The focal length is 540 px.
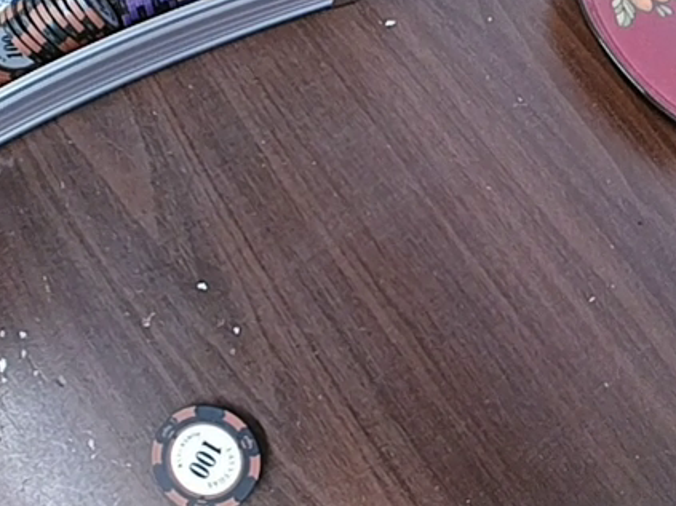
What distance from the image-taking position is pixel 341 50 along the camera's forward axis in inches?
9.41

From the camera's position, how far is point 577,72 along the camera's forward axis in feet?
0.82

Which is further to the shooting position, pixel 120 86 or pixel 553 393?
pixel 120 86

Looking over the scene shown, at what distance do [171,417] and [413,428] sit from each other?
0.09 m

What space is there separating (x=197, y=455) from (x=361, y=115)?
0.15 meters

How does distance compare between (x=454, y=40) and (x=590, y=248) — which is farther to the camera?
(x=454, y=40)

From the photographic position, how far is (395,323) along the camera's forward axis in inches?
8.13

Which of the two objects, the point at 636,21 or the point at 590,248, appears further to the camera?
the point at 636,21

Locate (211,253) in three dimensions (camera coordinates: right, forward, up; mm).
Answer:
(-49, 208, 0)

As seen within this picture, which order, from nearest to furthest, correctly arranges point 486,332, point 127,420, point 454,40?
point 127,420 < point 486,332 < point 454,40

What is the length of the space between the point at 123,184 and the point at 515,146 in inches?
6.74

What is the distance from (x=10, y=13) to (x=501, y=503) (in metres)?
0.28

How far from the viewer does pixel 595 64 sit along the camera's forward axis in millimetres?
253

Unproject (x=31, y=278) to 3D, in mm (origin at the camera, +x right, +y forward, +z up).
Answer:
(-126, 199, -10)

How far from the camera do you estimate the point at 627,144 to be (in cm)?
24.0

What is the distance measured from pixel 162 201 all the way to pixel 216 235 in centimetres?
2.7

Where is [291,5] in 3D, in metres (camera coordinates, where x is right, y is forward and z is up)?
(-0.022, 0.230, 0.113)

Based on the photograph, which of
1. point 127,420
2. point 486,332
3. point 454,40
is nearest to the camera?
point 127,420

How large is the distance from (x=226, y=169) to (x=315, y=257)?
5.2cm

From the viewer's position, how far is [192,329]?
19.9 cm

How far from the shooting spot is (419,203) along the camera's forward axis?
8.70 inches

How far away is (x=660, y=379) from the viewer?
0.21 m

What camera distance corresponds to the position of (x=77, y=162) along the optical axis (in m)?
0.21
